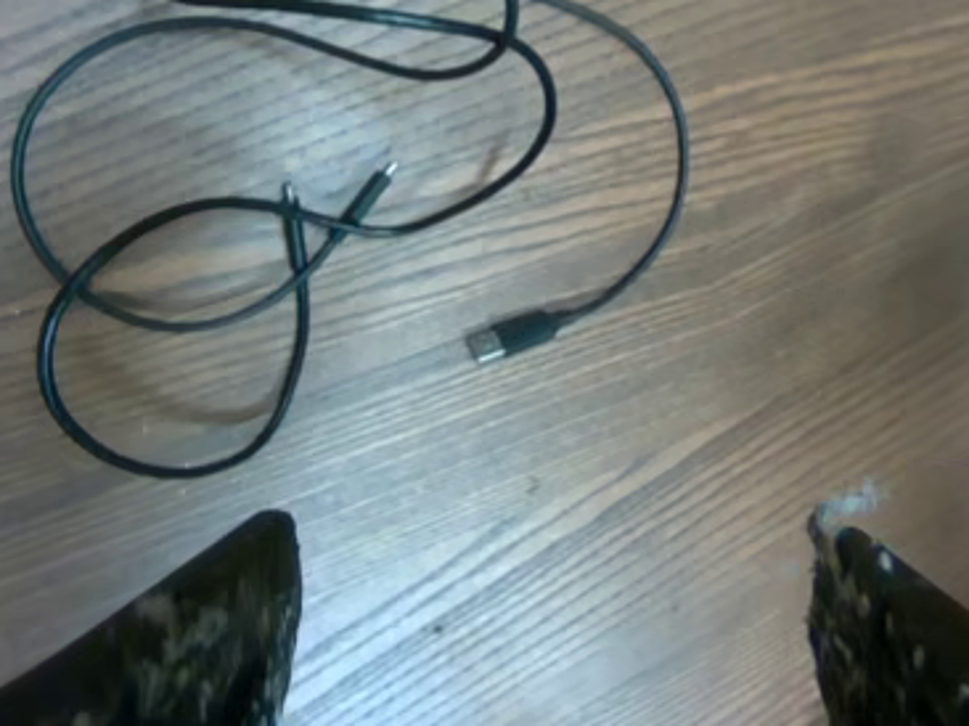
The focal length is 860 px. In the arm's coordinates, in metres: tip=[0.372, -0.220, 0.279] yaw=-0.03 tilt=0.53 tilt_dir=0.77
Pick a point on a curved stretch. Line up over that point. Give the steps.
Curved stretch: pixel (345, 226)
Where the gripper would land: (305, 284)
Gap right in the image ≈ 0.016 m
Gap up in the image ≈ 0.024 m
Image right, in the arm's axes = (cos(yaw), sin(yaw)) = (cos(-0.03), sin(-0.03)) = (1.000, -0.030)
Image up, in the arm's axes = (-sin(yaw), cos(yaw)) = (0.030, 1.000)
Move = gap right · image right + gap up · image up = 0.016 · (1.000, -0.030) + 0.024 · (0.030, 1.000) = (0.017, 0.024) m
New position = tip + move = (0.372, -0.220) + (0.017, 0.024) = (0.389, -0.196) m
Length of the move = √(0.017² + 0.024²) = 0.029 m
Lined up before the move (within 0.02 m)? 0.029 ≥ 0.02, so no
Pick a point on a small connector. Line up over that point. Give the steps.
Small connector: pixel (522, 332)
Where the gripper would land: (305, 284)
Gap right in the image ≈ 0.096 m
Gap up in the image ≈ -0.025 m
Image right, in the arm's axes = (cos(yaw), sin(yaw)) = (cos(-0.03), sin(-0.03)) = (1.000, -0.030)
Image up, in the arm's axes = (-sin(yaw), cos(yaw)) = (0.030, 1.000)
Move = gap right · image right + gap up · image up = 0.096 · (1.000, -0.030) + (-0.025) · (0.030, 1.000) = (0.095, -0.028) m
New position = tip + move = (0.372, -0.220) + (0.095, -0.028) = (0.467, -0.248) m
Length of the move = √(0.095² + (-0.028)²) = 0.099 m
Lined up before the move (within 0.02 m)? 0.099 ≥ 0.02, so no
